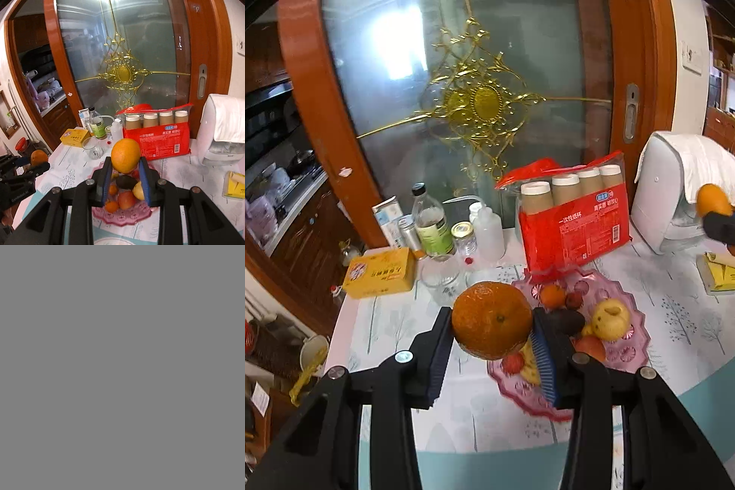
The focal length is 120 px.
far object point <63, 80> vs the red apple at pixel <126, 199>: Point <63, 80>
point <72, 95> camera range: 0.653 meters
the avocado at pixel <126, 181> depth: 0.371 meters
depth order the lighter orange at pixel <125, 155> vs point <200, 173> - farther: Point <200, 173>
